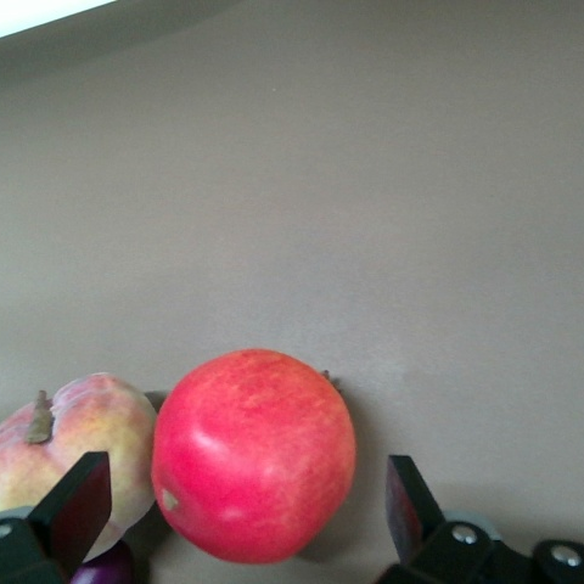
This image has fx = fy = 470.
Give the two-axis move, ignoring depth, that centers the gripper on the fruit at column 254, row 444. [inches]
right 0.1 inches, then up 0.5 inches
